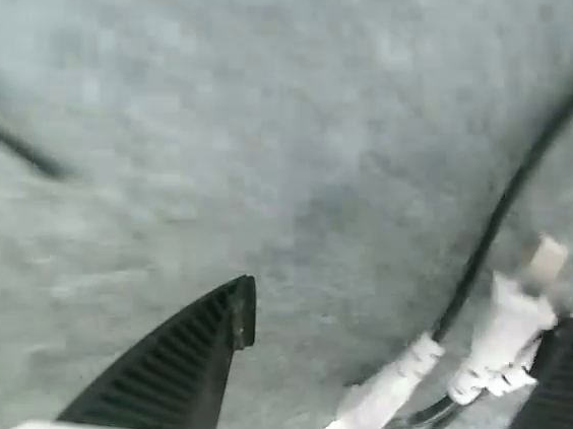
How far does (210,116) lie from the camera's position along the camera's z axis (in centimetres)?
13.0

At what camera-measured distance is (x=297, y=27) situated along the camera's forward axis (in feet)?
0.394

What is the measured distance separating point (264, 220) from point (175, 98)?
46 millimetres

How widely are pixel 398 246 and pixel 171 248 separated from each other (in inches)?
2.97

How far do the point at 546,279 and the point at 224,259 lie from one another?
0.359ft

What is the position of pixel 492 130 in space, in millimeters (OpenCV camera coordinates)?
(60, -25, 136)

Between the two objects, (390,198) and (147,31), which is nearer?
(147,31)

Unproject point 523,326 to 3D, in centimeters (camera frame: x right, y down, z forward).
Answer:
(7.8, 3.7, 15.5)

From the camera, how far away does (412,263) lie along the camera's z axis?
0.159 m

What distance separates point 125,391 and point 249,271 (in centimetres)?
7.4

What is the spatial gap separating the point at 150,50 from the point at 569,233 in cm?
14.1

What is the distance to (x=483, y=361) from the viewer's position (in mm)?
161

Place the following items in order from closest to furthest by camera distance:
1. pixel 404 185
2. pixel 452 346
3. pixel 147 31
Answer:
pixel 147 31
pixel 404 185
pixel 452 346

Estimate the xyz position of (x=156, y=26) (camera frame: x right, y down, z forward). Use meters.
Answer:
(-0.033, -0.049, 0.118)

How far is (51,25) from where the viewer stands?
11.7cm

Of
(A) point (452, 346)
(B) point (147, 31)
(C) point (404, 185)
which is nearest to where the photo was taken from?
(B) point (147, 31)

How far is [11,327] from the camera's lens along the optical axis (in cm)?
16.0

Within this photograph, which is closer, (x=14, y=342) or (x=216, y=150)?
(x=216, y=150)

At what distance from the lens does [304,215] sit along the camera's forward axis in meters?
0.148

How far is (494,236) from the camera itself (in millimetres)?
154

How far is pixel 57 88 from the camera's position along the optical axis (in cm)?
12.5

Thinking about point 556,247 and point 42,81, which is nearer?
point 42,81

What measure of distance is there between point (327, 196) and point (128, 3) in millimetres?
77
